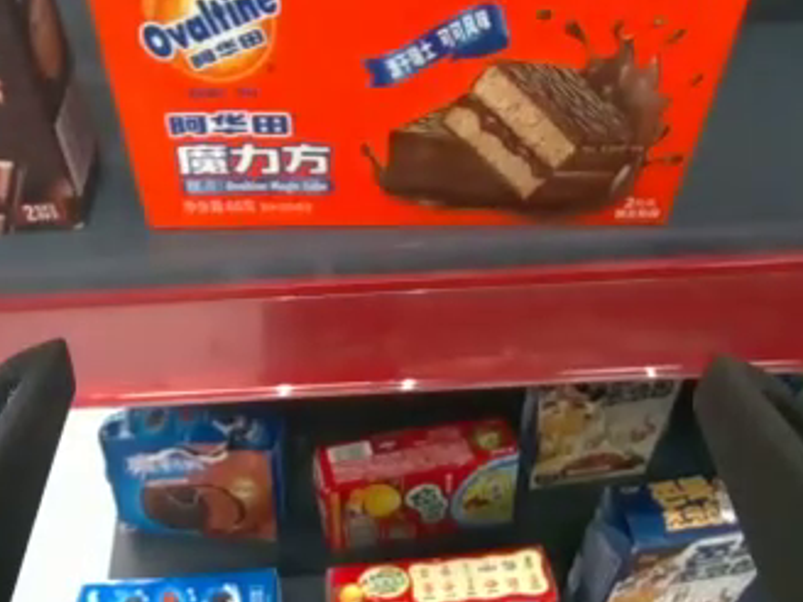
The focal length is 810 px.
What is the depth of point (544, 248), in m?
0.262
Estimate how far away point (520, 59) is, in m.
0.222
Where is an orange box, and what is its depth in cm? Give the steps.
Pixel: (346, 96)
Edges: (116, 99), (711, 99)
Apparent size = 711 − 116 = 595 px
Physical size ≈ 17.1 cm
Distance from the camera = focal length × physical size ÷ apparent size = 810 × 17.1 ÷ 595 = 23.3 cm
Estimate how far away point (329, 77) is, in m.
0.228
